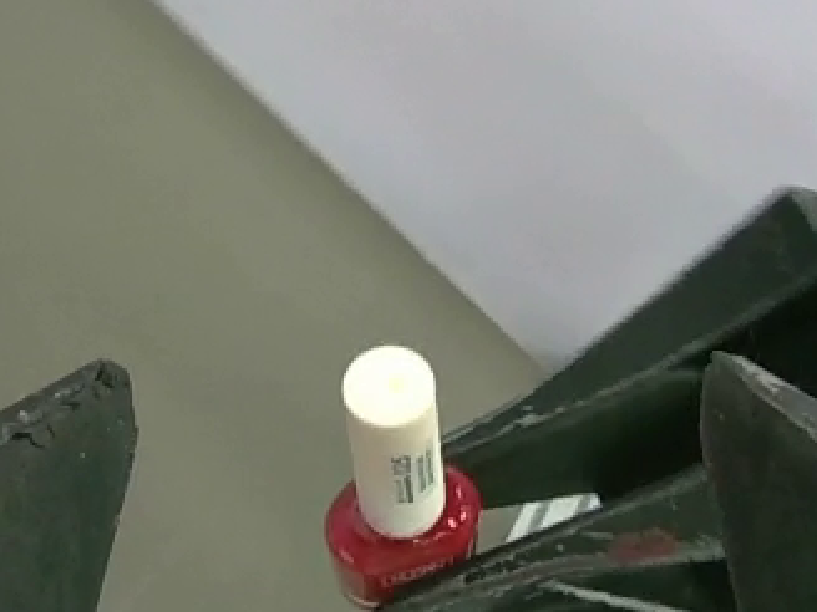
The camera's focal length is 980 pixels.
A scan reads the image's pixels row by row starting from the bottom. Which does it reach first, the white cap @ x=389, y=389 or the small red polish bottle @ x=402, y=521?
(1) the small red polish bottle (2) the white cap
(1)
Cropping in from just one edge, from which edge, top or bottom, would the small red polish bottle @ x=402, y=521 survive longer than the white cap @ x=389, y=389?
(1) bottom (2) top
(2)
